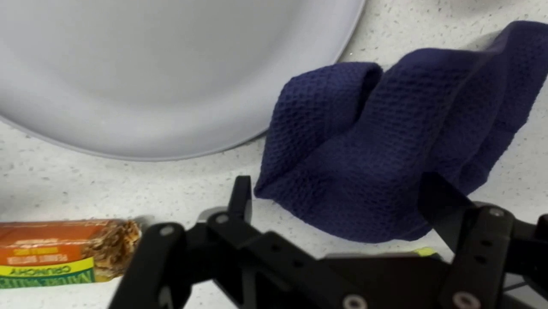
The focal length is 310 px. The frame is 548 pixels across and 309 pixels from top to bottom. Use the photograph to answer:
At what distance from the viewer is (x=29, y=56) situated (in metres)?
0.179

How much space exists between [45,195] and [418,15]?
28.1 cm

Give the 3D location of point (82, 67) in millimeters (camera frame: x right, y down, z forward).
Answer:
(-116, -52, 188)

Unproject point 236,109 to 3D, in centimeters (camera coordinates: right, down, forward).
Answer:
(-2.6, -3.0, 20.9)

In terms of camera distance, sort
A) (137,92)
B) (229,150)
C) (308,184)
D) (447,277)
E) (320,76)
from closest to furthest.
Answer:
(447,277)
(320,76)
(308,184)
(137,92)
(229,150)

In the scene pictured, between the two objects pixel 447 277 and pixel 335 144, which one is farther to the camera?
pixel 335 144

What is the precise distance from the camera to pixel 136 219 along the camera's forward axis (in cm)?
23.4

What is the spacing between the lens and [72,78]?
187mm

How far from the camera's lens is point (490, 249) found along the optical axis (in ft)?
0.299

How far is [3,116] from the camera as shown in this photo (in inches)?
6.88

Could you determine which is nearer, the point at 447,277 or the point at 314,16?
the point at 447,277

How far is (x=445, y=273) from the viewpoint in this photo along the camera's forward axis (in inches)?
3.44

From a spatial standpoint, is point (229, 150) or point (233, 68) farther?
point (229, 150)

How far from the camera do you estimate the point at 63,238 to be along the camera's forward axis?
204mm

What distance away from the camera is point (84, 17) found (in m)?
0.179

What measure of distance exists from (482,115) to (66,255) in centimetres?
25.5

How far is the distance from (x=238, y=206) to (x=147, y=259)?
0.138ft

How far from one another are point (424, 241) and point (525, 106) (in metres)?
0.157

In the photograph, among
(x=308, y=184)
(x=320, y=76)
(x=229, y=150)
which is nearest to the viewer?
(x=320, y=76)

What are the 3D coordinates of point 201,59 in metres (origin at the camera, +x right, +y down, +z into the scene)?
(-0.047, -0.060, 0.199)

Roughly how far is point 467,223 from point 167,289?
0.110 m

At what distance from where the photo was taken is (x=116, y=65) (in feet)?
0.628

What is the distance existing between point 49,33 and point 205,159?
0.382 ft
